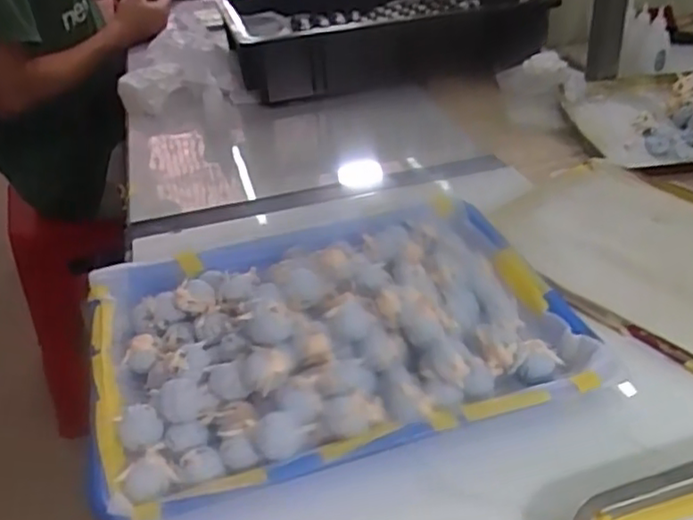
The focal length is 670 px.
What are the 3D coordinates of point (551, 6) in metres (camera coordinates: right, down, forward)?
(0.313, -0.386, 1.021)

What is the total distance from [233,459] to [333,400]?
0.067m

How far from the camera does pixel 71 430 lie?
59.01 inches

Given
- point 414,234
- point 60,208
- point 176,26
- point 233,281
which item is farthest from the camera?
point 60,208

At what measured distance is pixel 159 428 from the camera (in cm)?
41.8

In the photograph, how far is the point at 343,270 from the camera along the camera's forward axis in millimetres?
486

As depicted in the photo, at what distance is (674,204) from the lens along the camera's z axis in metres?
0.613

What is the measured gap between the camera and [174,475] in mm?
388

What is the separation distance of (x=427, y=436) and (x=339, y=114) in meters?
0.673

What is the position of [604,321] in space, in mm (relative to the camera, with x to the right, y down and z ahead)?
(195, 47, 504)

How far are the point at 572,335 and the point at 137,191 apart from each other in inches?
33.24

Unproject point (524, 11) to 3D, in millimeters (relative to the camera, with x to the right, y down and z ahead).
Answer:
(264, -367, 990)

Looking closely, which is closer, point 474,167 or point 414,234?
point 414,234

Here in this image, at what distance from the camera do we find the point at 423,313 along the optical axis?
0.449m

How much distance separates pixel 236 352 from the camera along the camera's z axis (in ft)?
1.449

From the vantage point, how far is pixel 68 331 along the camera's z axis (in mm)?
1423

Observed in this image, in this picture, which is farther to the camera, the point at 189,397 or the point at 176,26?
the point at 176,26

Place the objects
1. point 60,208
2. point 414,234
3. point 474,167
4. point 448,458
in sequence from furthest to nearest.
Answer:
point 60,208 > point 474,167 > point 414,234 > point 448,458

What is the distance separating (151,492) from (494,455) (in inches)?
7.88

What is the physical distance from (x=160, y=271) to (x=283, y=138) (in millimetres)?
501

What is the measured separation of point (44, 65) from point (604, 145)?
843 millimetres

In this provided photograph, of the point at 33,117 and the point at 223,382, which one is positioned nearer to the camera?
the point at 223,382

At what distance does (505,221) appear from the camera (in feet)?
2.063
